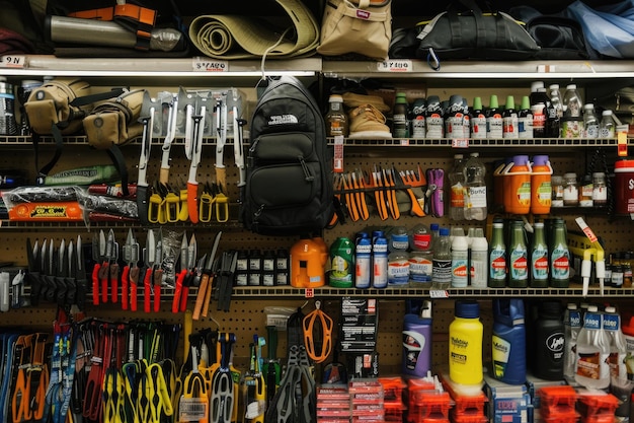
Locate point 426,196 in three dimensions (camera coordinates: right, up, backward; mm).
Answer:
(637, 88, -2477)

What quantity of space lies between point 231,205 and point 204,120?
492 mm

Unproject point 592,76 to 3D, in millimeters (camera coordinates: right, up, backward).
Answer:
(1402, 684, -2172)

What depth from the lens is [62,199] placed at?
2189 millimetres

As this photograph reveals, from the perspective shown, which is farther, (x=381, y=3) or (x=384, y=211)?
(x=384, y=211)

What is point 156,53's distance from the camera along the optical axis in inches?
85.1

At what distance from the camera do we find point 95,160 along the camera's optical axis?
2559mm

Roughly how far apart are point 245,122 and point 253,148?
0.17 meters

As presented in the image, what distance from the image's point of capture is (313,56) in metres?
2.15

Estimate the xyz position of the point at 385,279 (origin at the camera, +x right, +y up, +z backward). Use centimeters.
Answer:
(35, -35, -220)

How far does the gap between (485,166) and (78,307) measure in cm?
242

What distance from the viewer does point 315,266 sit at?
7.23 feet

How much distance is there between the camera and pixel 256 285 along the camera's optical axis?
223 centimetres

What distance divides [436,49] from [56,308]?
2.59 m

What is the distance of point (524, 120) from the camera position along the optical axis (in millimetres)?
2217

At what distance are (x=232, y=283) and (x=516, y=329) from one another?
149cm

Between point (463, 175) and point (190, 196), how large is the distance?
5.01ft

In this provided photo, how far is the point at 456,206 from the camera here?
242cm

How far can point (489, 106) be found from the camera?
2.42 meters
